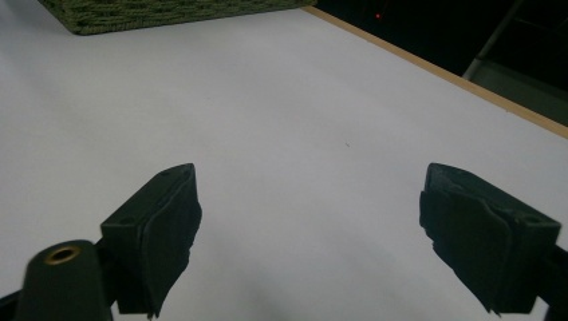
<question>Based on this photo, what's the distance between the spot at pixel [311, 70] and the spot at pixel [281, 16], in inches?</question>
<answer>About 6.4 in.</answer>
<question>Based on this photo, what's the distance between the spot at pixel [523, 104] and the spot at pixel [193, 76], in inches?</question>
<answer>About 66.4 in.</answer>
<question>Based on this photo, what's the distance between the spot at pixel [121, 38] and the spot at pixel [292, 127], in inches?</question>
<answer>About 8.0 in.</answer>
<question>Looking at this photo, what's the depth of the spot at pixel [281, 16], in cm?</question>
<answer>About 43.3 cm.</answer>
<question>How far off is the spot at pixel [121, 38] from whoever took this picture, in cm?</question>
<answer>About 29.1 cm.</answer>
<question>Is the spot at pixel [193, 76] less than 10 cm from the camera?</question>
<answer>No.</answer>
